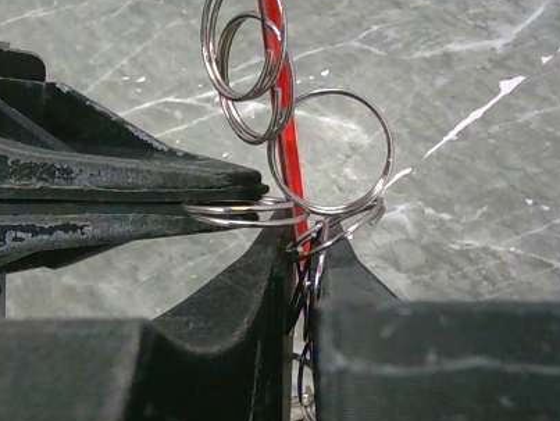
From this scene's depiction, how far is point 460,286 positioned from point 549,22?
22.1 cm

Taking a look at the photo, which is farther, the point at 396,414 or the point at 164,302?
the point at 164,302

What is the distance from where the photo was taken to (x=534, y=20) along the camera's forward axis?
0.393 m

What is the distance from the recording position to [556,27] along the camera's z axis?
388mm

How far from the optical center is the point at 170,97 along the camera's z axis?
420mm

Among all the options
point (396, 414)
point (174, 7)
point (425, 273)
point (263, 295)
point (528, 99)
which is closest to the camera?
point (396, 414)

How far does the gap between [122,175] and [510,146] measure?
12.49 inches

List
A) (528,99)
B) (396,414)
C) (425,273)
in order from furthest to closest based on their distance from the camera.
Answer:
(528,99), (425,273), (396,414)

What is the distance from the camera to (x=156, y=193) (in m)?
0.107

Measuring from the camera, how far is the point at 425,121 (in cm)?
37.7

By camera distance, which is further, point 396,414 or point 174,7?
point 174,7

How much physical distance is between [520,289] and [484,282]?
0.071ft

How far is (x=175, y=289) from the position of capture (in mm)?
363

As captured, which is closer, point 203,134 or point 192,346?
point 192,346

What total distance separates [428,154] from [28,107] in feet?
0.903

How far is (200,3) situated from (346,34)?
12.9 cm

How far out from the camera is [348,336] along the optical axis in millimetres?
34

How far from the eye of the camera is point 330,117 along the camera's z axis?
1.283 feet

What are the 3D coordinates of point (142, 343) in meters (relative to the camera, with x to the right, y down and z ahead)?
(-0.008, 0.008, 0.035)

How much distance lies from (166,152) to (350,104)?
0.282 metres

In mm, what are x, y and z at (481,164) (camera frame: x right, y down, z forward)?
(137, -31, 358)

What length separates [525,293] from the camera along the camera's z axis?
0.324 metres

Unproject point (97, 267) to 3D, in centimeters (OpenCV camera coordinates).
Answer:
(-11.9, 3.7, 37.7)
